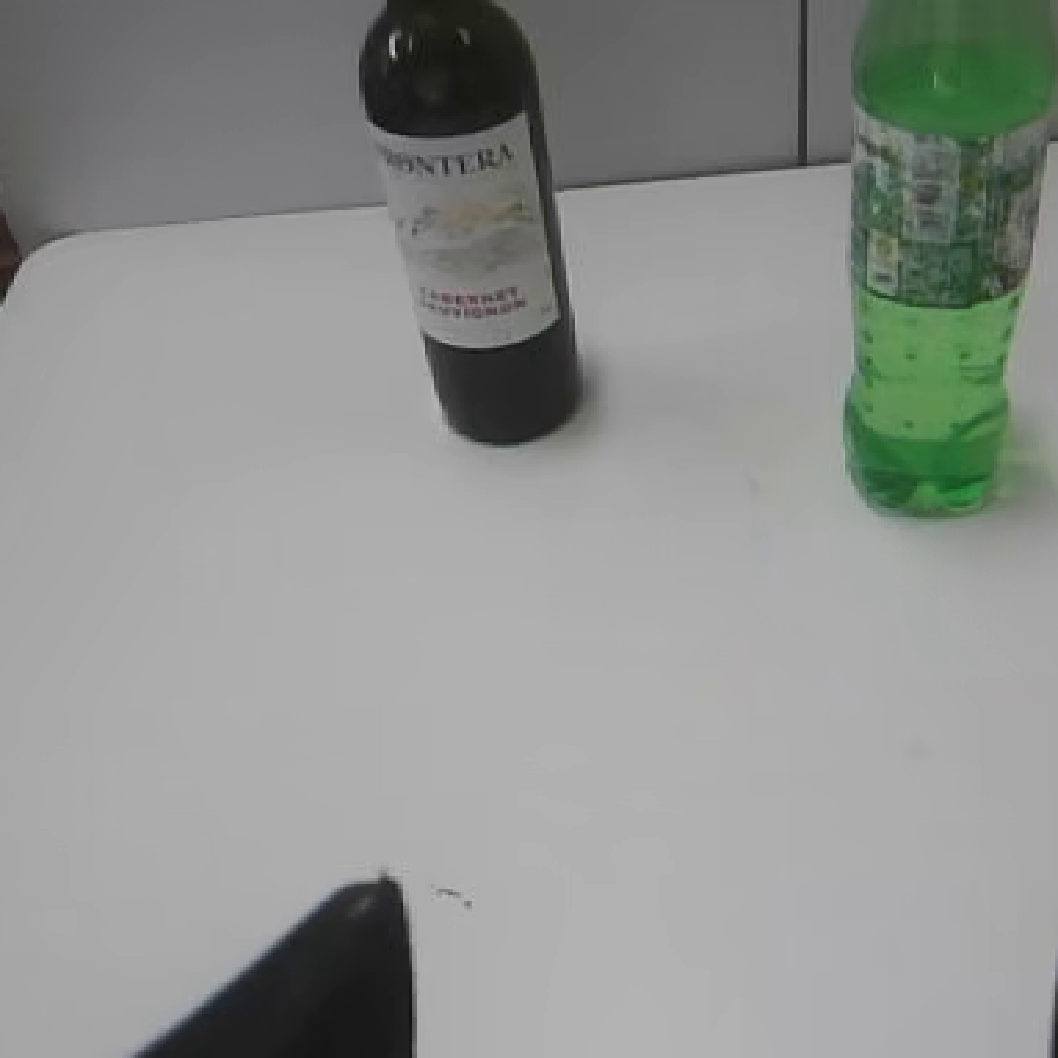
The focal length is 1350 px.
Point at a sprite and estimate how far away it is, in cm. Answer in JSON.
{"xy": [943, 236], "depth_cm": 39.6}
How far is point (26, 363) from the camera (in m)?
0.570
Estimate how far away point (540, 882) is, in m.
0.384
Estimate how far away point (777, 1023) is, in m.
0.353
